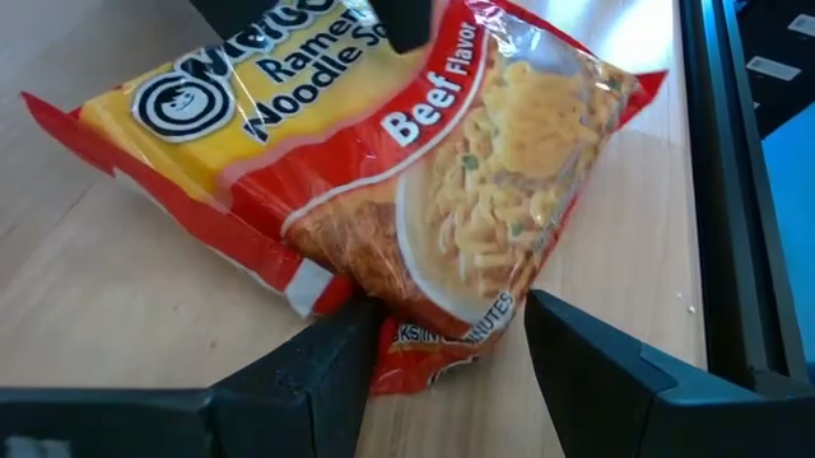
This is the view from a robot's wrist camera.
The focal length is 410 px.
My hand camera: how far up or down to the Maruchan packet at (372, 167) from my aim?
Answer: Looks like 3.6 cm up.
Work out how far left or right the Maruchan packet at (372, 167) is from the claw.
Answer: About 1.9 cm left.
